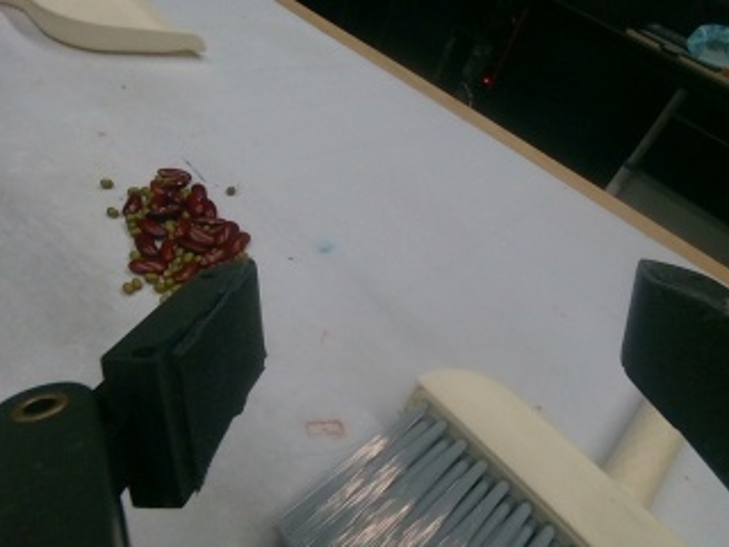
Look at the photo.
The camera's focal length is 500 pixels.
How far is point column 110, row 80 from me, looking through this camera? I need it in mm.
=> Around 326 millimeters.
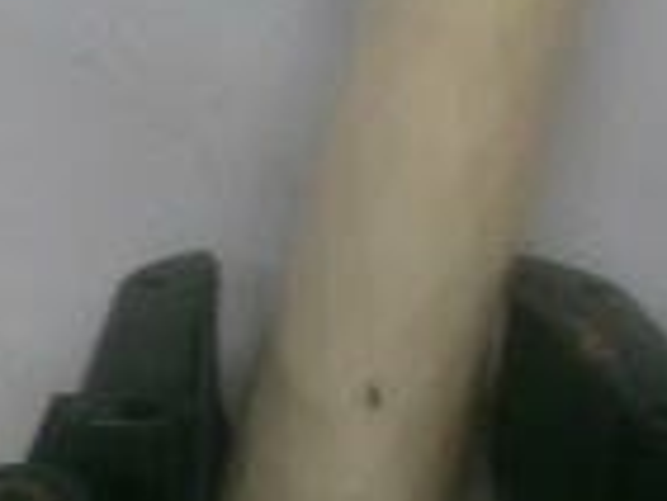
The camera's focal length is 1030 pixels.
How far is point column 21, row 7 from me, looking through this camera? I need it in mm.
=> Around 123 millimeters.
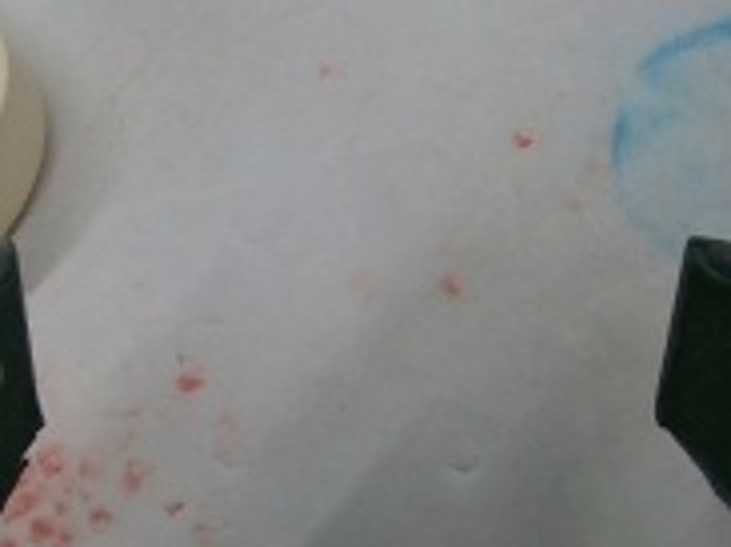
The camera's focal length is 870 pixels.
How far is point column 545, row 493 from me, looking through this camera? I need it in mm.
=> Around 121 millimeters.
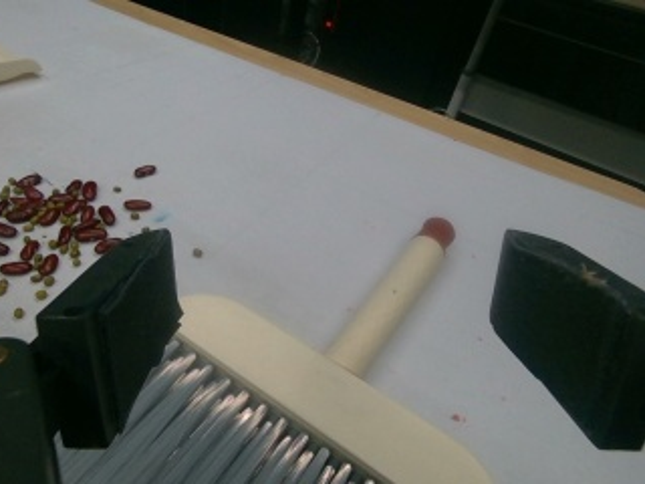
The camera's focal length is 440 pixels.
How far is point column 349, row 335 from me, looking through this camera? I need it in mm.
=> Around 226 millimeters.
